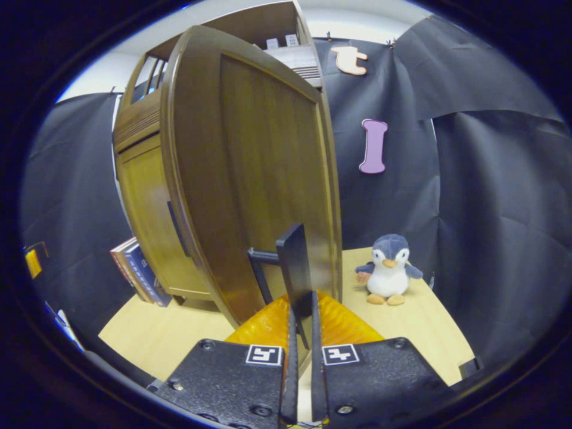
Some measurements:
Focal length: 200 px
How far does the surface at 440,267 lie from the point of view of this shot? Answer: about 72.9 centimetres
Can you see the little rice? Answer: no
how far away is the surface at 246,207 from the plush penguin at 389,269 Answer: about 43.5 centimetres
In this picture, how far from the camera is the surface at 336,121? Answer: about 74.4 centimetres
